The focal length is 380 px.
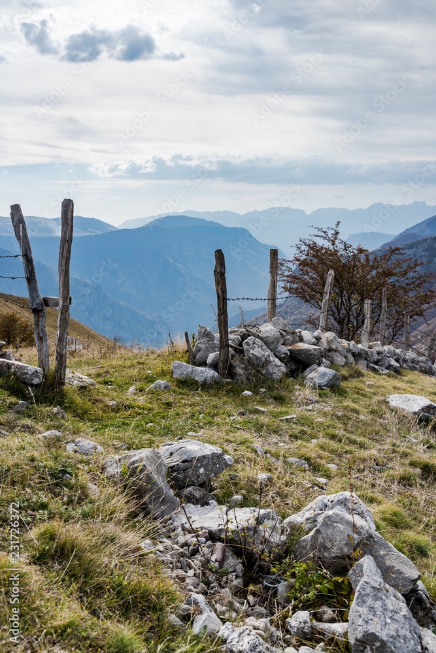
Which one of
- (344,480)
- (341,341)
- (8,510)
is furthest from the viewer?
(341,341)

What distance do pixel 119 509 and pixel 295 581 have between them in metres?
1.66

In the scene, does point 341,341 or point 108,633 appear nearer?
point 108,633

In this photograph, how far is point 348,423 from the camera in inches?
314

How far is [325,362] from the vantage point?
11.2 m

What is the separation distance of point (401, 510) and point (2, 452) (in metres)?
4.80

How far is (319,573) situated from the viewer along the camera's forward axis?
3.22 m

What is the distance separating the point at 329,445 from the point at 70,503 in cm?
458

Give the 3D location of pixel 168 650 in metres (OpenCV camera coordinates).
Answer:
(-0.31, 2.05, 2.41)

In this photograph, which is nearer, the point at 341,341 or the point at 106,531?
the point at 106,531

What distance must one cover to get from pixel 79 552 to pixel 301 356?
8.72 m

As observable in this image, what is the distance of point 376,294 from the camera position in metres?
21.4

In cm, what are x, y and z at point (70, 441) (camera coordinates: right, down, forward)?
(-196, 153, 507)

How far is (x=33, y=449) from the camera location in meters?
4.23

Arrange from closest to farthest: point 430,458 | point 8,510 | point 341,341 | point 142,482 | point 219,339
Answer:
point 8,510 → point 142,482 → point 430,458 → point 219,339 → point 341,341

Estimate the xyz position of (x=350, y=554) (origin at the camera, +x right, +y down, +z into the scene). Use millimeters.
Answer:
(1140, 1973, 3293)

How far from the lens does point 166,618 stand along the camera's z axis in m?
2.63

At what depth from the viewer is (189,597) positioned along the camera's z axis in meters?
2.89

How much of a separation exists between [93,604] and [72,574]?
27 cm

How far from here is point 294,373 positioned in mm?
10797

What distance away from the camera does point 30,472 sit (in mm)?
3746

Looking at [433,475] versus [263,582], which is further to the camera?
[433,475]

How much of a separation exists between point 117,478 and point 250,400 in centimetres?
496
